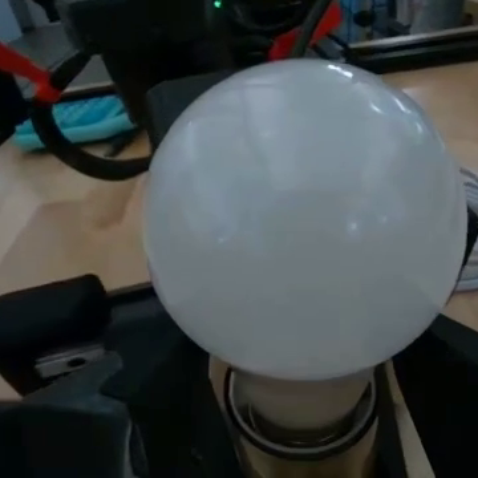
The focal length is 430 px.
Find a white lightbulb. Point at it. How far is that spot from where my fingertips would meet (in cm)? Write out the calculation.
Where the fingertips would meet: pixel (300, 314), depth ≈ 10.9 cm
White lightbulb: pixel (306, 211), depth ≈ 6.2 cm
Ahead = object depth - fingertip depth = 6.2 - 10.9 = -4.7 cm
Right of the fingertips ≈ -0.4 cm
Down from the fingertips ≈ -2.3 cm
Distance = √(ahead² + right² + down²) = √((-4.7)² + (-0.4)² + (-2.3)²) = 5.2 cm
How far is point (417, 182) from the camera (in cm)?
6.5
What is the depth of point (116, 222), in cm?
33.7
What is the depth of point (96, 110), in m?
0.483
